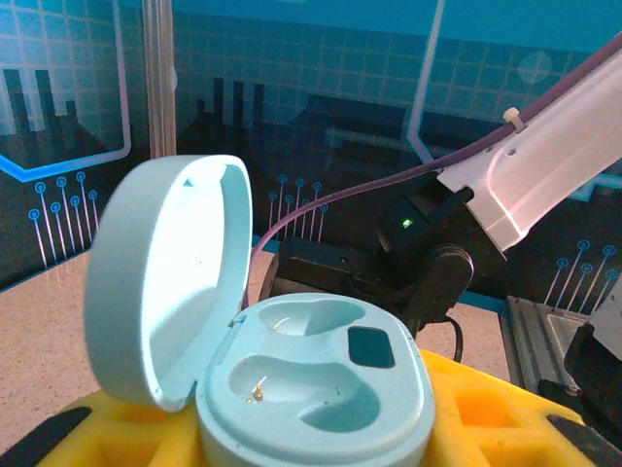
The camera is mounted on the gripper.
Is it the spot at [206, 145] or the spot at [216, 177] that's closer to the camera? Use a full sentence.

Out of the spot at [206, 145] and the spot at [216, 177], closest to the camera is the spot at [216, 177].

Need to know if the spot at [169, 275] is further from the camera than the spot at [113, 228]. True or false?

true

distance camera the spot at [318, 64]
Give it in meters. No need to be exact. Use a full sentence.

The spot at [318, 64] lies at roughly 0.65 m from the camera.

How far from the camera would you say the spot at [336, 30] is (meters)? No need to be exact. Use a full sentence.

The spot at [336, 30] is at a depth of 0.62 m.

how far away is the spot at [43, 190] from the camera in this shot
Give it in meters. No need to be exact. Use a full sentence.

The depth of the spot at [43, 190] is 0.59 m.

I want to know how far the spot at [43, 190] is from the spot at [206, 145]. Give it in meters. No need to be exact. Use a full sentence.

Measured point to point, the spot at [43, 190] and the spot at [206, 145] are 0.30 m apart.

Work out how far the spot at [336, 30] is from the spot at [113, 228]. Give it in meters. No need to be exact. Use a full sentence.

Measured point to point, the spot at [336, 30] and the spot at [113, 228] are 0.66 m apart.

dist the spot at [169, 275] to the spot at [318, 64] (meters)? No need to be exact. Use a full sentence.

In the real scene, the spot at [169, 275] and the spot at [318, 64] are separated by 0.65 m, point to point.

